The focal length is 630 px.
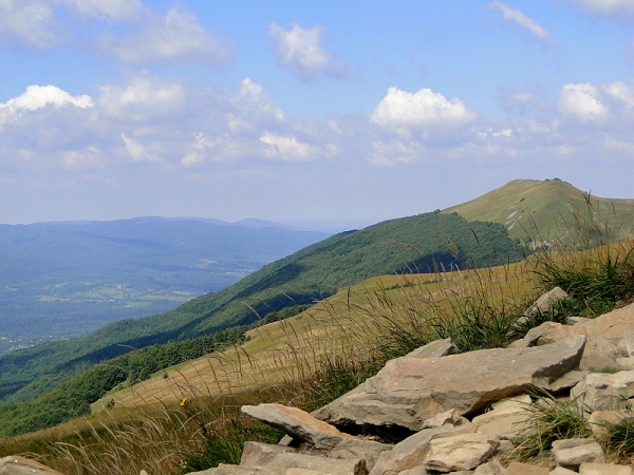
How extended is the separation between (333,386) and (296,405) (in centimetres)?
56

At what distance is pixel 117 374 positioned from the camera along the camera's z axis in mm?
66000

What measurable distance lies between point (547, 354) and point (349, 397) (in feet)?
7.26

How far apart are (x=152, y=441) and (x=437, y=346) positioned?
3852 mm

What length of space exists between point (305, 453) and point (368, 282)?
23.5 ft

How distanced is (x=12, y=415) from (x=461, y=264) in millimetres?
83681

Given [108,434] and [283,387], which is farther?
[108,434]

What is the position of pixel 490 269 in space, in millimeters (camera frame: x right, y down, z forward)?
(2911, 540, 10469)

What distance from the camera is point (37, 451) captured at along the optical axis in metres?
16.9

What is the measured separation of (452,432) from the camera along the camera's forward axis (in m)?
5.50

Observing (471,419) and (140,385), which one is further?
(140,385)

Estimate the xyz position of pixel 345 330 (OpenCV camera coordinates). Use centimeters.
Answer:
(41, 138, 926)

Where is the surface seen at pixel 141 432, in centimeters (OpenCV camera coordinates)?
(-249, 276, 885)

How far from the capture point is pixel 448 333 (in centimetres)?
837

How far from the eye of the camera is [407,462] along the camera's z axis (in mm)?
5410

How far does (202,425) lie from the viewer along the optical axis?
8.05m

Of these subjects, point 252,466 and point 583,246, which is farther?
point 583,246

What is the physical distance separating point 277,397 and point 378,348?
157 cm

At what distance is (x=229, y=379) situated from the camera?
9.35 m

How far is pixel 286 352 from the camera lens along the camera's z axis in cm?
914

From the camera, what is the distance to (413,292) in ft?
31.8

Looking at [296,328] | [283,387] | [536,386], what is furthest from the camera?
[296,328]

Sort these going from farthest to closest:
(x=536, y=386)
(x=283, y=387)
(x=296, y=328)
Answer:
(x=296, y=328), (x=283, y=387), (x=536, y=386)
